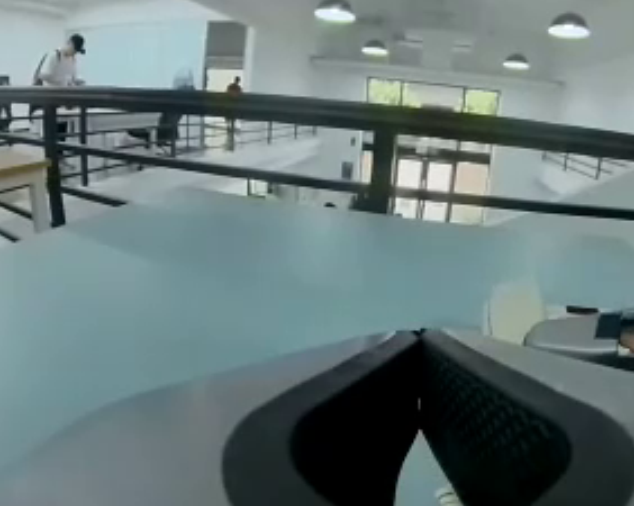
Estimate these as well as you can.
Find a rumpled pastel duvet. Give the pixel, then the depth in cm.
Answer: Not found.
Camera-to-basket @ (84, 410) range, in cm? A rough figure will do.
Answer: Not in the image.
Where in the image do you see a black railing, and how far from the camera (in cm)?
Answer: (381, 122), 84 cm
